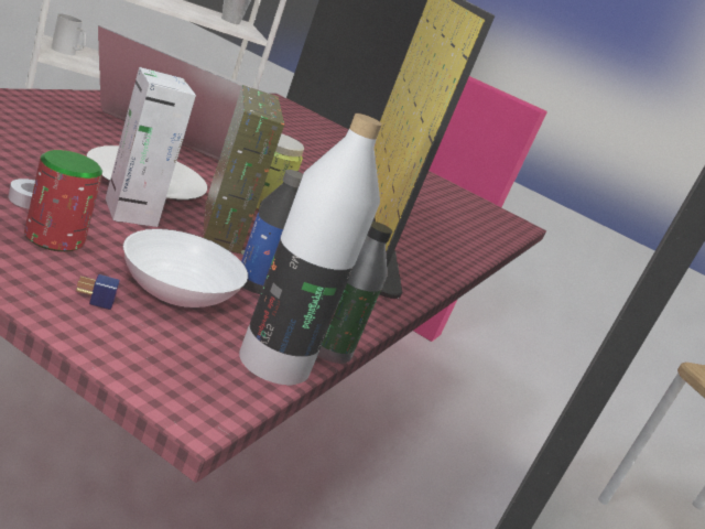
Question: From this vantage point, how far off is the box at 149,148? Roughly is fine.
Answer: 104cm.

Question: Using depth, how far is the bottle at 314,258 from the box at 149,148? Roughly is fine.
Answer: 38cm.

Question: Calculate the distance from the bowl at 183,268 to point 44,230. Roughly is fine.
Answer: 18cm.

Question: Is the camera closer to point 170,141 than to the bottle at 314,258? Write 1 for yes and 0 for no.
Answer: 0

